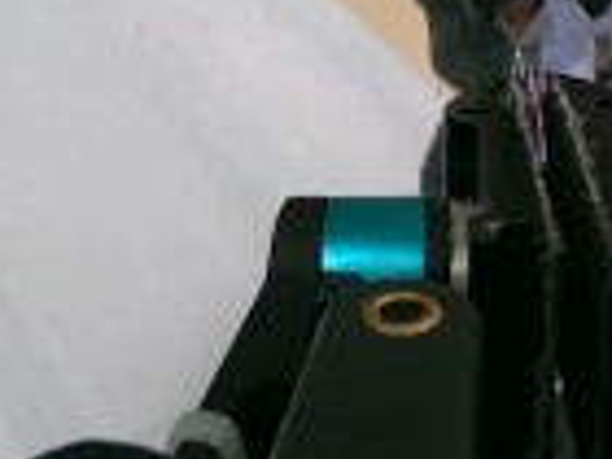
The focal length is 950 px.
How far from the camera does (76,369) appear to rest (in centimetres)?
35.6

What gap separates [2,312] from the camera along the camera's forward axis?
1.219 feet

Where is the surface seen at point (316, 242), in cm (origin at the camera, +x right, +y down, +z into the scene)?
(0.1, 0.1, 8.7)

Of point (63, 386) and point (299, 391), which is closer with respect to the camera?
point (299, 391)

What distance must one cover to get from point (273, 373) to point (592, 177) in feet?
0.111

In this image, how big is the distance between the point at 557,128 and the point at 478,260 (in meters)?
0.023

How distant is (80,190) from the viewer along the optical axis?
0.408m

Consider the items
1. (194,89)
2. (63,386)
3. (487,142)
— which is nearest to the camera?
(487,142)

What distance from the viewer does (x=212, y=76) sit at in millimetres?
450

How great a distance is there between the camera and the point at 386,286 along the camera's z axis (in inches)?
2.94

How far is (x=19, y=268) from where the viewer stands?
384 millimetres

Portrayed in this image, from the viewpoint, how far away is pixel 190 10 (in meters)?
0.481

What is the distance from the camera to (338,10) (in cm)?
48.0

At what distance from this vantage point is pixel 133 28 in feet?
1.548

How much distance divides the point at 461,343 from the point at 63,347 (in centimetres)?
31.0

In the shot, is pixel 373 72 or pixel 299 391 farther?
pixel 373 72

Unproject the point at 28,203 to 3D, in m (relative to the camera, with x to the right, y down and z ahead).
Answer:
(-0.110, -0.012, 0.404)

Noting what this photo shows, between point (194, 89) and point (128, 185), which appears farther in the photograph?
point (194, 89)

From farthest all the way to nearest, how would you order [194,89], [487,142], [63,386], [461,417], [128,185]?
1. [194,89]
2. [128,185]
3. [63,386]
4. [487,142]
5. [461,417]

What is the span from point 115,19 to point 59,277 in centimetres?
15.5

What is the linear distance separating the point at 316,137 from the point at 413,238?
0.341m

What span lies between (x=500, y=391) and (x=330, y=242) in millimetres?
20

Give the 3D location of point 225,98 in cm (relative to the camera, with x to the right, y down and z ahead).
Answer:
(-3.6, -6.1, 44.0)
